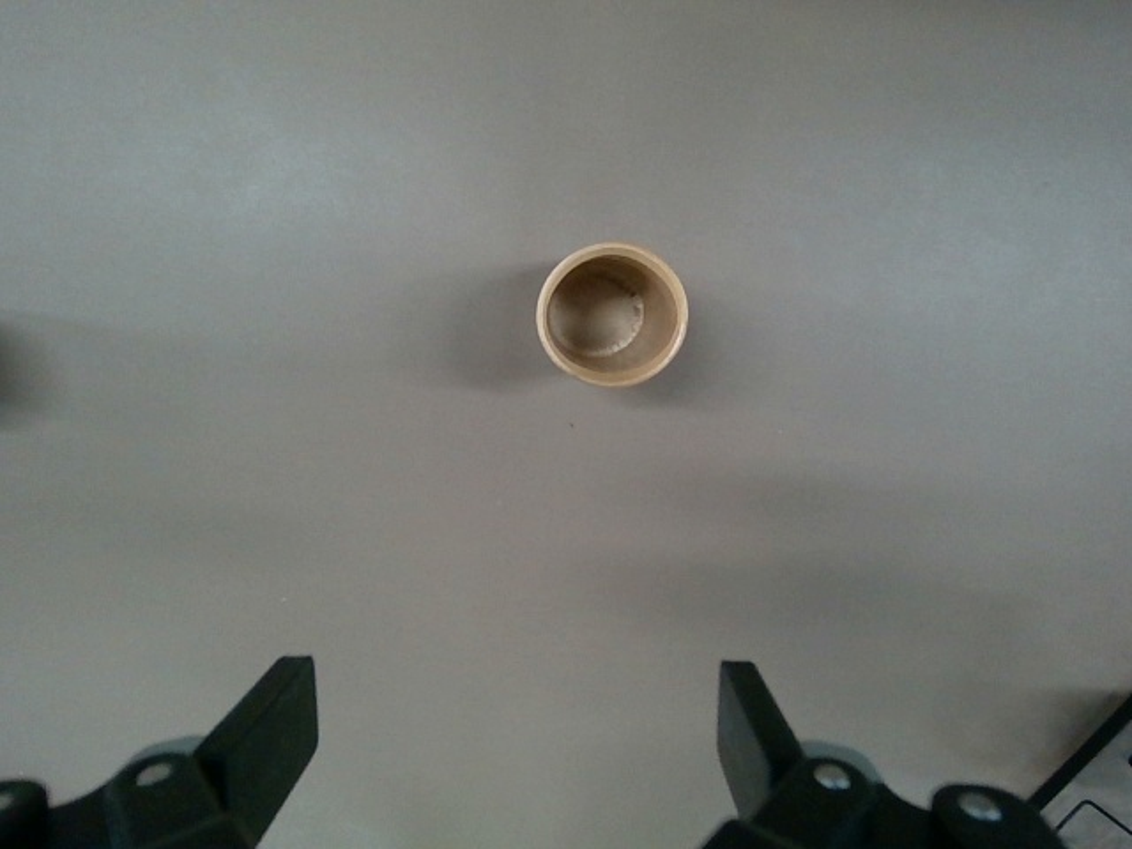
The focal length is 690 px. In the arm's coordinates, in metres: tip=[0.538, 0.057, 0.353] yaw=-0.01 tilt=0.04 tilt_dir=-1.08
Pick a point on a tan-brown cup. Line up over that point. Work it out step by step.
Tan-brown cup: pixel (611, 317)
Going straight down, the gripper lands at: (541, 433)
Error right in the picture: about 0.051 m
Error up in the picture: about 0.086 m
Picture right, in the arm's axes = (cos(yaw), sin(yaw)) = (cos(-0.01), sin(-0.01)) = (1.000, -0.010)
Picture up, in the arm's axes = (-sin(yaw), cos(yaw)) = (0.010, 1.000)
Move = error right * picture right + error up * picture up = 0.051 * (1.000, -0.010) + 0.086 * (0.010, 1.000) = (0.052, 0.085) m
New position = tip + move = (0.538, 0.057) + (0.052, 0.085) = (0.590, 0.142) m
Distance to move = sqrt(0.052^2 + 0.085^2) = 0.100 m
Already lined up (within 0.02 m)? 0.100 >= 0.02, so no
